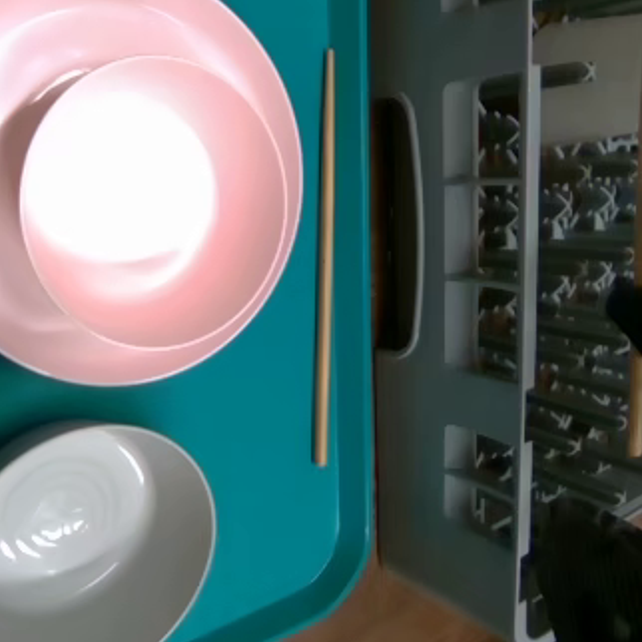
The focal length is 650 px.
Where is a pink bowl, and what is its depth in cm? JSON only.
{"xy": [154, 212], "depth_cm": 31.2}
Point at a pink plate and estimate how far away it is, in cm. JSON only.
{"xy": [82, 12], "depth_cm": 28.0}
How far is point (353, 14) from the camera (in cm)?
35.1
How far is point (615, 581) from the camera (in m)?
0.08
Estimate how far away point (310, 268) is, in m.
0.37
